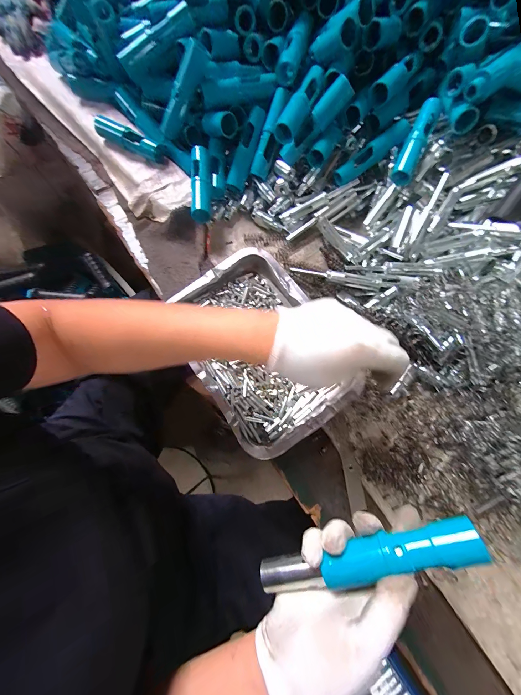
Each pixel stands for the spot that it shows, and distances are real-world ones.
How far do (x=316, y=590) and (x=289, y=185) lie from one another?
0.54 meters

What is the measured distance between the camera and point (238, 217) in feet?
1.49

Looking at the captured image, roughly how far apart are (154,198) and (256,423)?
383 mm

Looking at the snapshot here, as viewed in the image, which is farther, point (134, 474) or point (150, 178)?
point (150, 178)

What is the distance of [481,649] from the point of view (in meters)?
0.27

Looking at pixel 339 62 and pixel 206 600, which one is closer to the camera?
pixel 206 600

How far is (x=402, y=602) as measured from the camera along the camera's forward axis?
0.18 meters

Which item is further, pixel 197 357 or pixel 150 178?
pixel 150 178

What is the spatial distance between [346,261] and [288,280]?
110 millimetres

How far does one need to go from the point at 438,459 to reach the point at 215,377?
308 millimetres

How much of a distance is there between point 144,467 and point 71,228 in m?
0.72

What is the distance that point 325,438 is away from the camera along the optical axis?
13.28 inches

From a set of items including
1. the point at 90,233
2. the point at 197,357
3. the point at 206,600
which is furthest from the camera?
the point at 90,233

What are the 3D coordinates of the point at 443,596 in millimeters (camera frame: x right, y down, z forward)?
(203, 275, 288)

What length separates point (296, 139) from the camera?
0.41 meters

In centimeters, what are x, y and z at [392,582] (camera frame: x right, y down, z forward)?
(9.6, 17.1, 18.9)

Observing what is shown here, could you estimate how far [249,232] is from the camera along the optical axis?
447 millimetres

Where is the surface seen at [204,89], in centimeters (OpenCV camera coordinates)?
(-8.3, -38.3, 38.7)

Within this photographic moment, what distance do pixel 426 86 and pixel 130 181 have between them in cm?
51.5

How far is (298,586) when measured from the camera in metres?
0.22

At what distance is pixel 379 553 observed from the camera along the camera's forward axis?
205mm

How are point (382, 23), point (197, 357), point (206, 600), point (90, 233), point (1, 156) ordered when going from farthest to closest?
1. point (90, 233)
2. point (1, 156)
3. point (382, 23)
4. point (206, 600)
5. point (197, 357)

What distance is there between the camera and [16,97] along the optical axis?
538 mm
